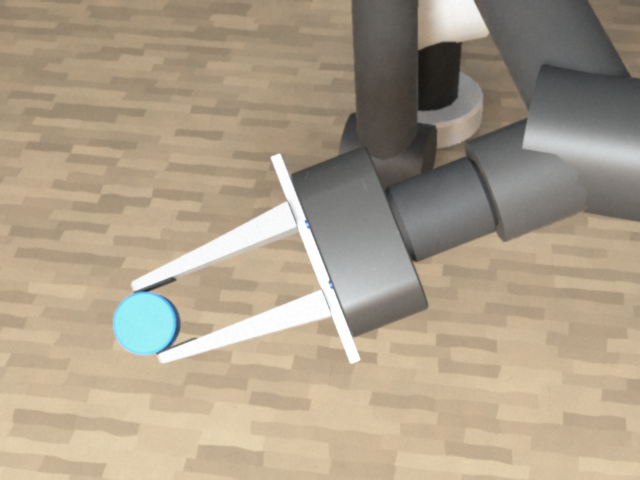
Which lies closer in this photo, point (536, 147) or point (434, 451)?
point (536, 147)

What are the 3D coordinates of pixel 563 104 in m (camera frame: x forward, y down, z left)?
(0.664, -0.070, -0.125)

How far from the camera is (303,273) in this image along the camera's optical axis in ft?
4.174

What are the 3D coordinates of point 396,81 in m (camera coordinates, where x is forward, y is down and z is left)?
(1.150, -0.141, -0.068)

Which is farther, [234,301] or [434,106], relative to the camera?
[434,106]

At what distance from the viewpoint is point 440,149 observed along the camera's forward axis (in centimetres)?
143.8

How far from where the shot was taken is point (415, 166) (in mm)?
1215

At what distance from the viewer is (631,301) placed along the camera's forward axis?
1.238 m

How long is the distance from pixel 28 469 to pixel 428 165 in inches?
18.49

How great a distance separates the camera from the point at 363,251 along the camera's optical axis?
0.672 metres

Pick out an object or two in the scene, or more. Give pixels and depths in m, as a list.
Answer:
- cylinder [146, 323]: 0.681 m

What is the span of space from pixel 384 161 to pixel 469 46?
0.444 meters

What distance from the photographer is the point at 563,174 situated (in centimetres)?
66.4

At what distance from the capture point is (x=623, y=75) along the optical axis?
2.263 feet

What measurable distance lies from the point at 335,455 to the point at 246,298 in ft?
0.712

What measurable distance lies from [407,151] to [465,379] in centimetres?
22.2

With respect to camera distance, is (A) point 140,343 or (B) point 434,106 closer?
(A) point 140,343

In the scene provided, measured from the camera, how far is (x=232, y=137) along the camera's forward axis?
1458 millimetres
